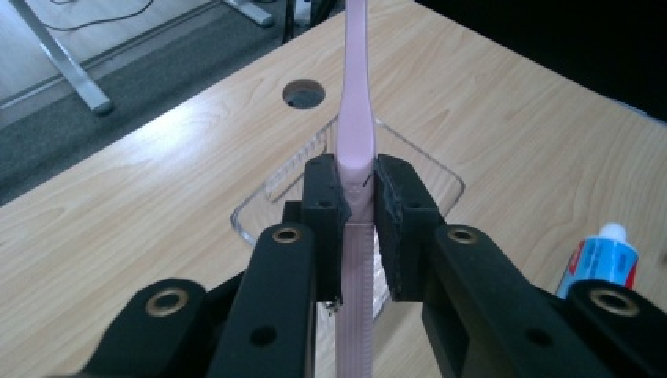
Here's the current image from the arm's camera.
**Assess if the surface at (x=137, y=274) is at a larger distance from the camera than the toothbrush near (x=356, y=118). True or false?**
true

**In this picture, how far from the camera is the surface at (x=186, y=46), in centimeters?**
136.6 cm

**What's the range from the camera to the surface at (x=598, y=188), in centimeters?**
33.0 cm

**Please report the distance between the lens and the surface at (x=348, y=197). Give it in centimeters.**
10.2 cm

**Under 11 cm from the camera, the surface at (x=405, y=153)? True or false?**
false

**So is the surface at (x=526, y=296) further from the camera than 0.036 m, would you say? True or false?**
true

